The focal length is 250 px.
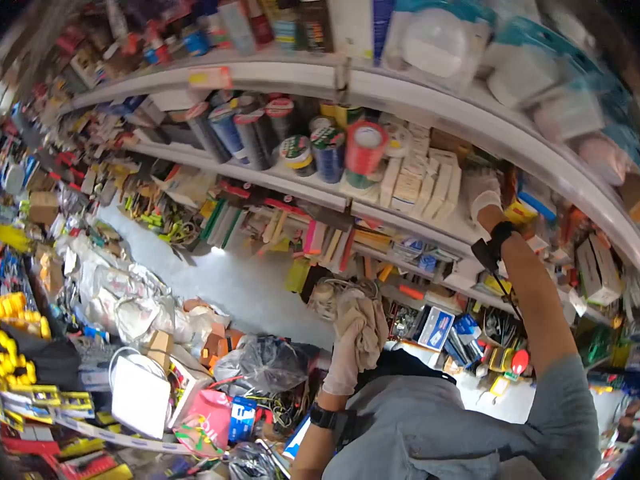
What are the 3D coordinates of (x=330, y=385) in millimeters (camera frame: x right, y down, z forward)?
(19, 247, 366)

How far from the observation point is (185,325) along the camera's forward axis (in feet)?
4.08

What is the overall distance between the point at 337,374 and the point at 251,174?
1.736ft

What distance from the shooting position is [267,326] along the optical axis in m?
1.47

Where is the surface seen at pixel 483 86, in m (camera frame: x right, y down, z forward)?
(0.186, -0.176, 0.191)

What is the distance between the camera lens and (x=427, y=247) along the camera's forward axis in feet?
2.41

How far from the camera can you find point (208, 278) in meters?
1.49

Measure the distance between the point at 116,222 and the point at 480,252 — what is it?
8.648 feet

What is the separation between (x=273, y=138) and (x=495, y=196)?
1.641 ft

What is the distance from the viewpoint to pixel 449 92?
0.21m

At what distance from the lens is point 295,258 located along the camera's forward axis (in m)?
1.25

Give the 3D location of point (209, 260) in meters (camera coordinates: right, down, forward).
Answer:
(-0.710, 0.129, 1.473)

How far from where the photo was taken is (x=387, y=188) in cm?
47.2

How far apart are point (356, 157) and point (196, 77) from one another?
1.052 feet

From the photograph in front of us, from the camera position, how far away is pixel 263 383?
2.834ft

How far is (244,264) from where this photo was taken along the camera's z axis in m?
1.39
